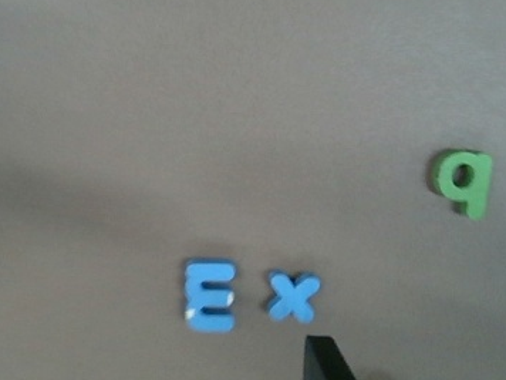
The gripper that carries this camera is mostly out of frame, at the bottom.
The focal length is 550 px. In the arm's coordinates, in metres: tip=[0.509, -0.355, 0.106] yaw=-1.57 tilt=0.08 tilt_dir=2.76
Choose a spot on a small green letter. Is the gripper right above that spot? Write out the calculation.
Small green letter: at (462, 172)
Going straight down, the gripper lands at: (164, 245)
Gap right in the image ≈ 0.145 m
Gap up in the image ≈ 0.036 m
Image right, in the arm's axes = (cos(yaw), sin(yaw)) = (cos(-1.57), sin(-1.57)) = (0.001, -1.000)
Image up, in the arm's axes = (-sin(yaw), cos(yaw)) = (1.000, 0.001)
Move = gap right × image right + gap up × image up = 0.145 × (0.001, -1.000) + 0.036 × (1.000, 0.001) = (0.036, -0.145) m
New position = tip + move = (0.509, -0.355) + (0.036, -0.145) = (0.545, -0.500) m
Distance to move = √(0.036² + (-0.145)²) = 0.149 m
Lined up (within 0.02 m)? 0.149 ≥ 0.02, so no
